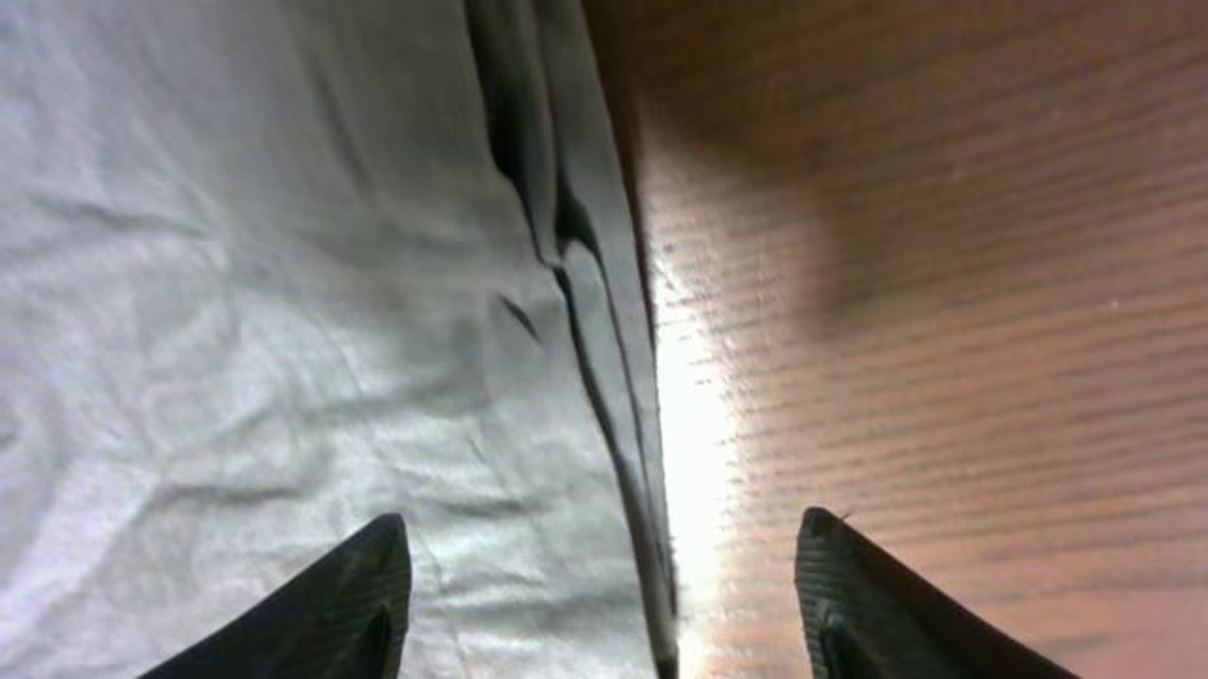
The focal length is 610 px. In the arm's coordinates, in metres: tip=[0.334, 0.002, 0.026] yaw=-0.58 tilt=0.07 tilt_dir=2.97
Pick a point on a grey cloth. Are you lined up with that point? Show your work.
Grey cloth: at (325, 327)
Going straight down, the gripper lands at: (609, 435)
Gap right in the image ≈ -0.055 m
Gap up in the image ≈ 0.022 m
Image right, in the arm's axes = (cos(yaw), sin(yaw)) = (cos(-0.58), sin(-0.58)) = (0.836, -0.548)
Image up, in the arm's axes = (-sin(yaw), cos(yaw)) = (0.548, 0.836)
Move = gap right × image right + gap up × image up = -0.055 × (0.836, -0.548) + 0.022 × (0.548, 0.836) = (-0.034, 0.049) m
Goal = tip + move = (0.334, 0.002) + (-0.034, 0.049) = (0.300, 0.051) m
Distance to move = √((-0.034)² + 0.049²) = 0.060 m
Lined up (within 0.02 m)? 0.060 ≥ 0.02, so no
